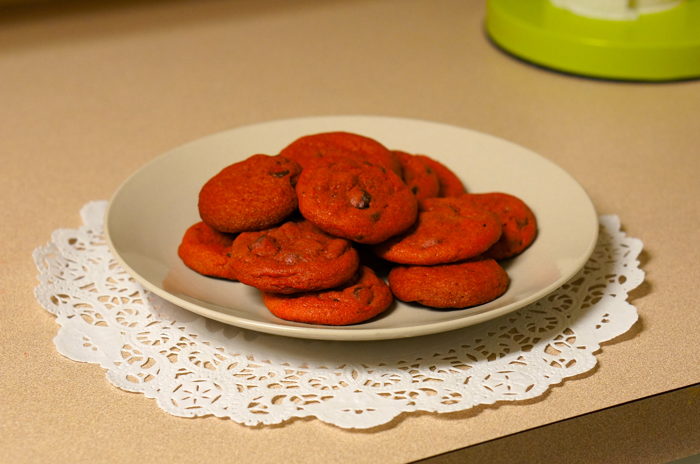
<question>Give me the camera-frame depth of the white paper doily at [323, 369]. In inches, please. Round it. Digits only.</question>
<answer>19</answer>
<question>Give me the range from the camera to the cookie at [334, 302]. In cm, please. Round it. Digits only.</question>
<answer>46</answer>
